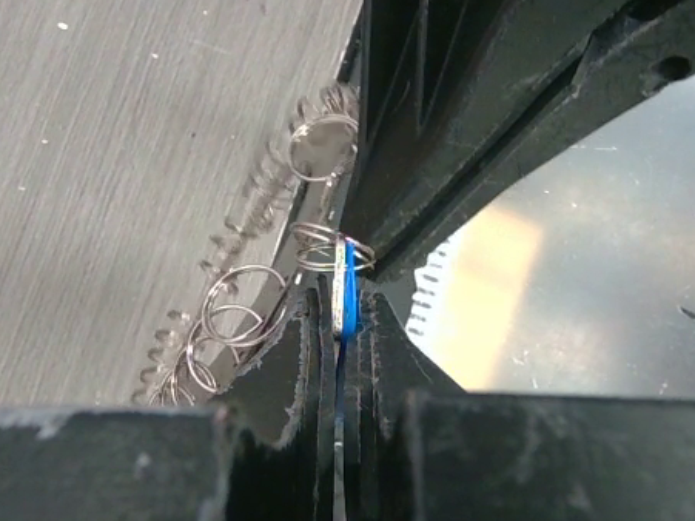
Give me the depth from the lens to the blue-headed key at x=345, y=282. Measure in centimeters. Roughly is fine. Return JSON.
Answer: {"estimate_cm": 12}
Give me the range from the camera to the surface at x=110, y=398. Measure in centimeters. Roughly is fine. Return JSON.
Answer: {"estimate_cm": 41}
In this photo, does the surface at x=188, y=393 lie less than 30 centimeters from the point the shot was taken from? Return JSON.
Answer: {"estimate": false}
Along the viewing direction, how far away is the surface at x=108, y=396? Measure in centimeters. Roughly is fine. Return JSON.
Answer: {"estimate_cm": 41}
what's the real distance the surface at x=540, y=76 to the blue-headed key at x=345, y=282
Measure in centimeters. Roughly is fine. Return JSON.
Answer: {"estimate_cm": 5}
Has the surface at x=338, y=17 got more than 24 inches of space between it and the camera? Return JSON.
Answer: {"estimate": false}
